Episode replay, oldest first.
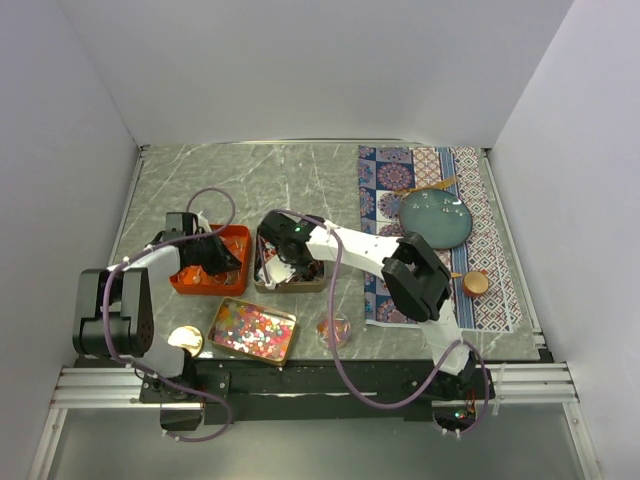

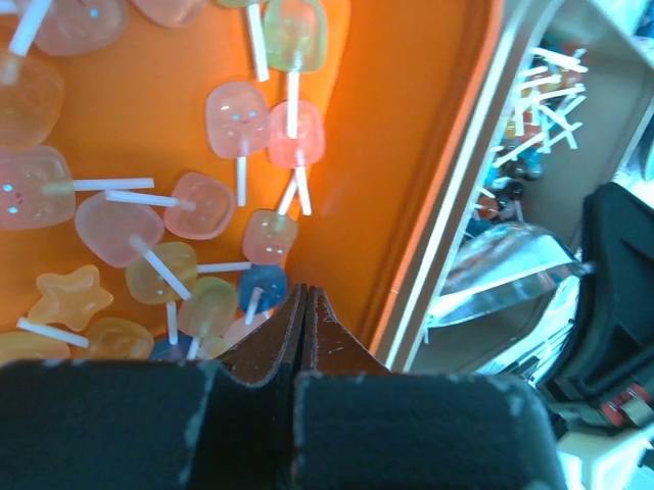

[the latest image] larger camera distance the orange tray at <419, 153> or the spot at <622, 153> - The spot at <622, 153>
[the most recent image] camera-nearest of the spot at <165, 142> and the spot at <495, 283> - The spot at <165, 142>
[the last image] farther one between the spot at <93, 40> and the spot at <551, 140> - The spot at <551, 140>
